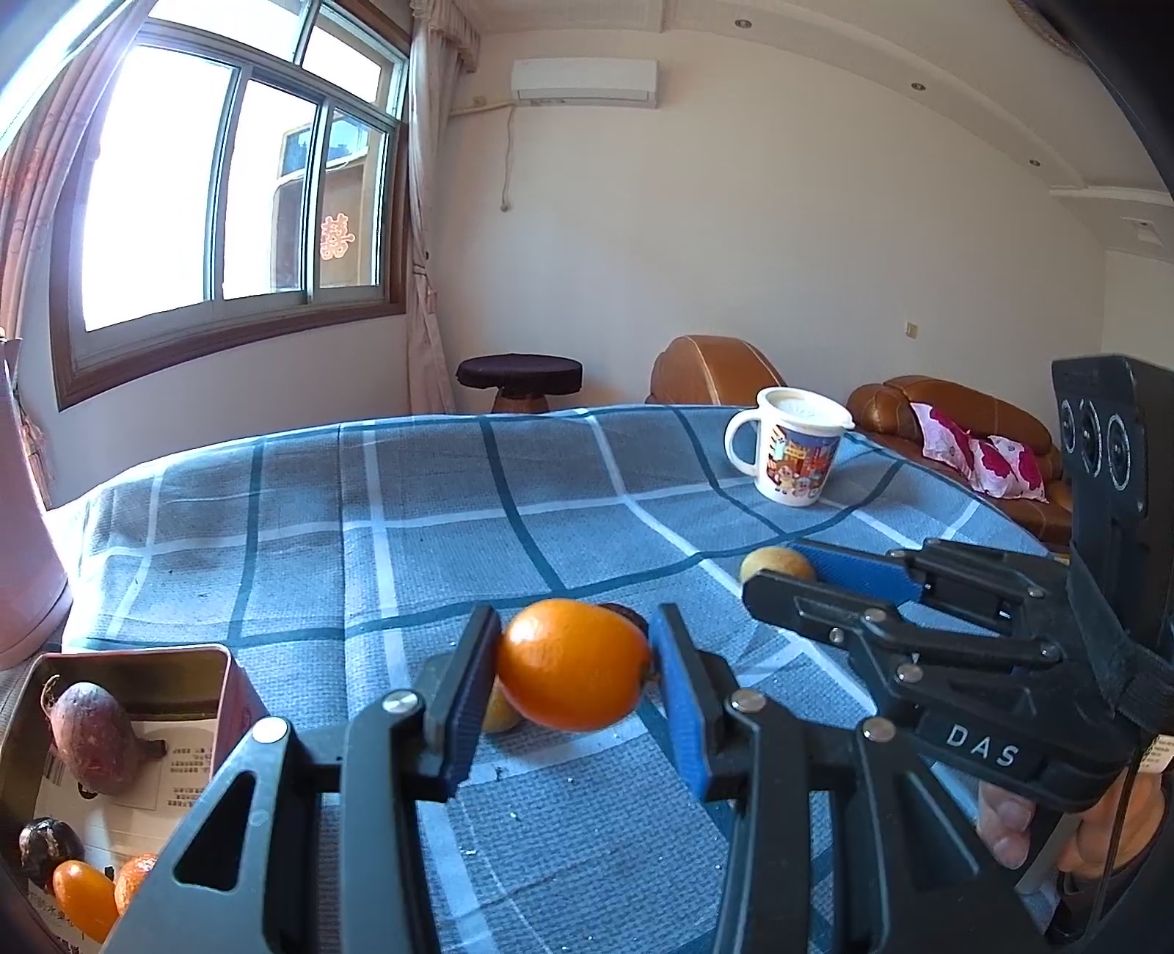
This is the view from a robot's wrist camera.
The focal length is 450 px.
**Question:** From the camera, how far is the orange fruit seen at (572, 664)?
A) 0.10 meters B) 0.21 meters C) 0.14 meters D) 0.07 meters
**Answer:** A)

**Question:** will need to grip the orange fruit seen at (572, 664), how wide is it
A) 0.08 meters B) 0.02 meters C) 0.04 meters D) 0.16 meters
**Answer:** C)

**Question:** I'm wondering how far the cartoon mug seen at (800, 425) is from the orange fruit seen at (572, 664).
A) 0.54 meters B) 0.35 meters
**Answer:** B)

